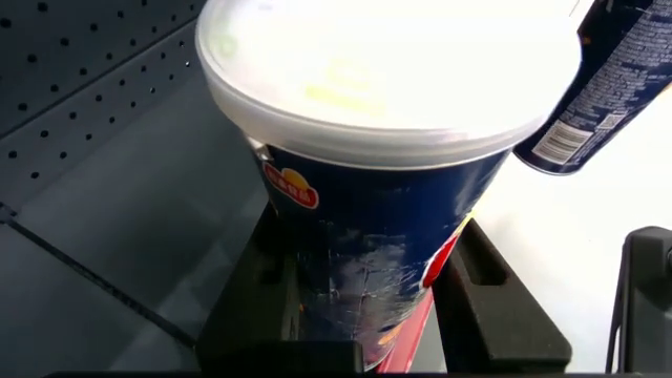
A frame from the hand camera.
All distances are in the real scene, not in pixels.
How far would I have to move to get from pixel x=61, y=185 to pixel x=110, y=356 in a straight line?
6.1 inches

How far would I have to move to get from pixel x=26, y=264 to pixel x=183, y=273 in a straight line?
4.4 inches

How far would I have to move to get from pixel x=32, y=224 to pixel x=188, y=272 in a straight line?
5.2 inches

